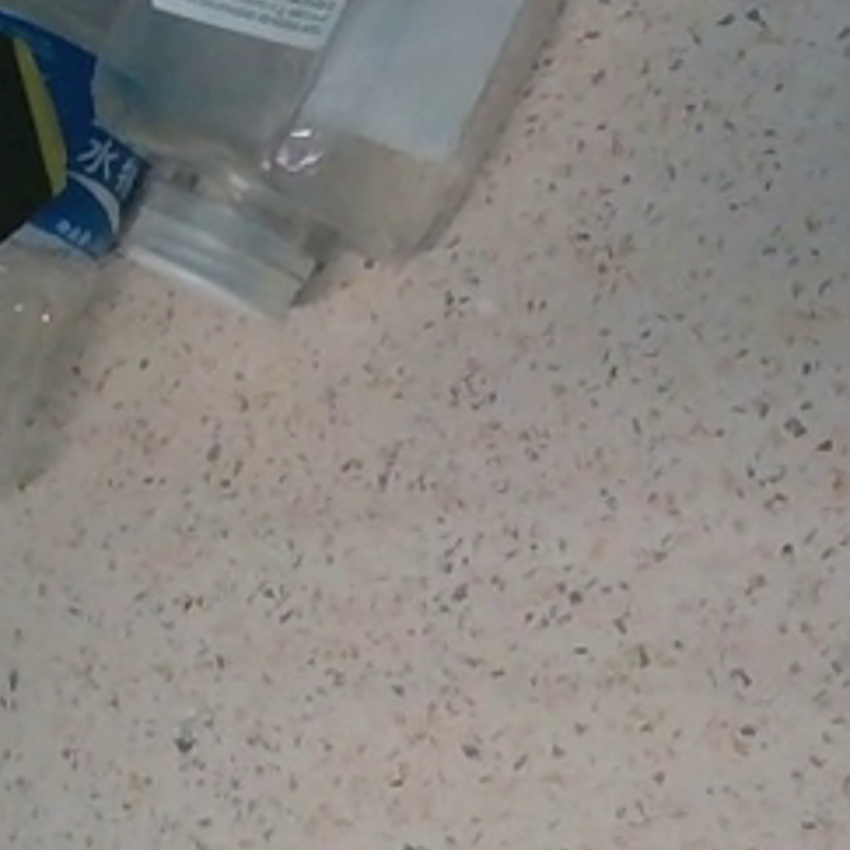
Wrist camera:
For the white cap at <201, 243> to be centred across the width of the image, it must move to the right.
Answer: to be horizontally centred in the photo, the blue label moves right.
